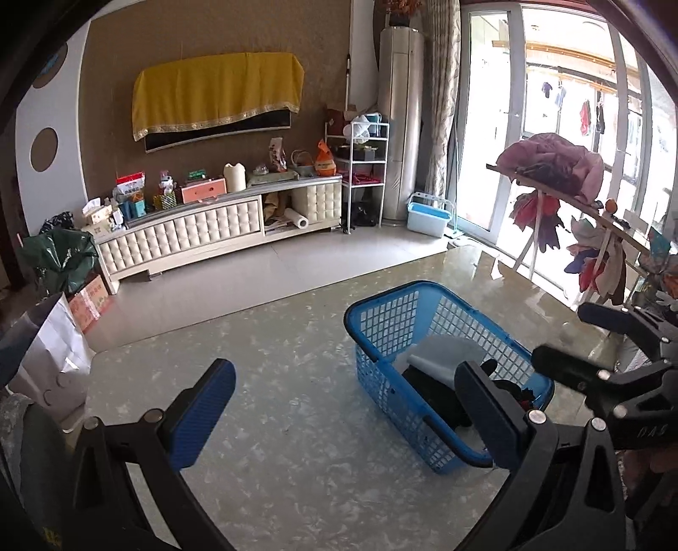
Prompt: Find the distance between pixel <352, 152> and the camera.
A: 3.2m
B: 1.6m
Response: B: 1.6m

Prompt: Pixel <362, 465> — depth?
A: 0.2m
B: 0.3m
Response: B: 0.3m

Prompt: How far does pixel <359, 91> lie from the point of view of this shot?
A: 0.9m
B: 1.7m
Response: B: 1.7m

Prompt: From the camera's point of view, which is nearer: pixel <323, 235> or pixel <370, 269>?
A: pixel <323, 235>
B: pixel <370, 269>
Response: B: pixel <370, 269>

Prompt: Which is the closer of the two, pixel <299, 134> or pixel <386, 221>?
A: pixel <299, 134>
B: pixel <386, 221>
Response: A: pixel <299, 134>

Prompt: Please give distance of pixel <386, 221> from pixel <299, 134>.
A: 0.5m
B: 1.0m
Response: B: 1.0m

